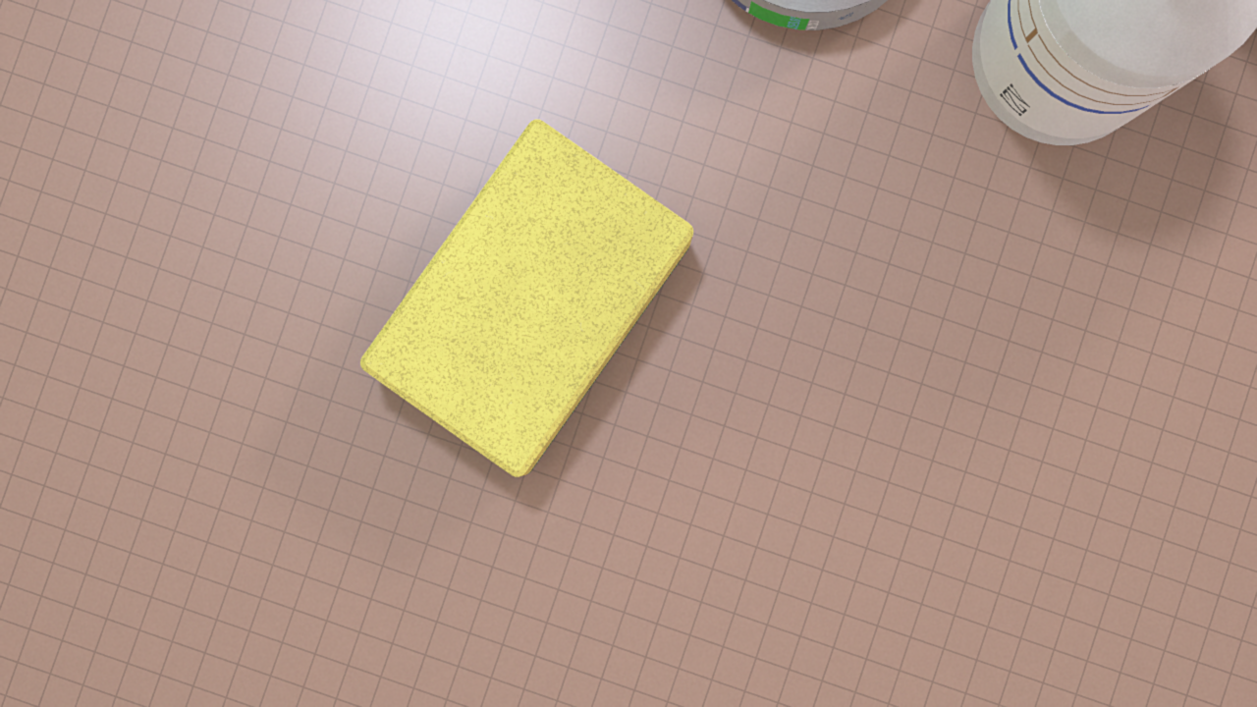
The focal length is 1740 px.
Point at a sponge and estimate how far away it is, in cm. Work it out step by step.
Pixel: (528, 299)
Edge pixels: (440, 423), (617, 173)
Apparent size = √((617 − 440)² + (423 − 173)²) = 306 px
True size ≈ 10.5 cm
Depth = focal length × true size ÷ apparent size = 1740 × 10.5 ÷ 306 = 59.7 cm
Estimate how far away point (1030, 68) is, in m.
0.571
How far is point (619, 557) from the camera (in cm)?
62.9
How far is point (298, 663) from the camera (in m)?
0.628
